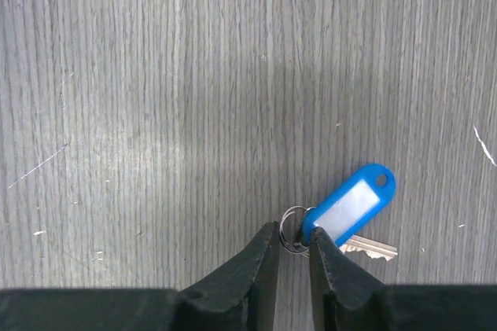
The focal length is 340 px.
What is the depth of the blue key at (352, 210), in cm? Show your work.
Physical size: about 1.9 cm
Edge pixels: (336, 190), (364, 224)
Size in the image = sqrt((364 - 336)^2 + (224 - 190)^2) = 44 px
Distance from the camera = focal length * physical size / size in the image = 340 * 1.9 / 44 = 14.7 cm
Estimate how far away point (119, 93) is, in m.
0.129
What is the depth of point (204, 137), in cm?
13.9
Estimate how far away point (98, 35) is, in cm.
12.4
